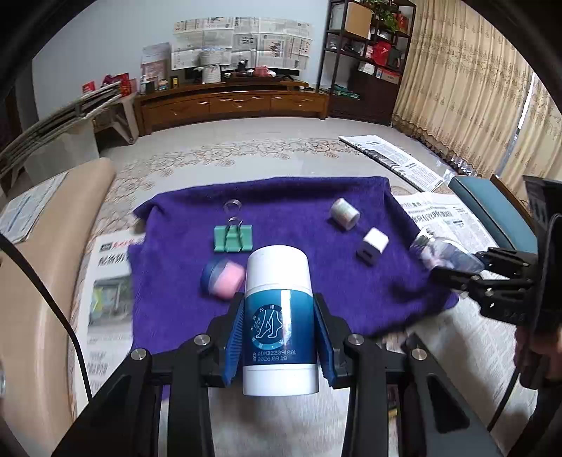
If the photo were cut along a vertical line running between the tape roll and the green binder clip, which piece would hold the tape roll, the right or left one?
Right.
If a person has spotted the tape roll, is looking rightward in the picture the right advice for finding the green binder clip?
No.
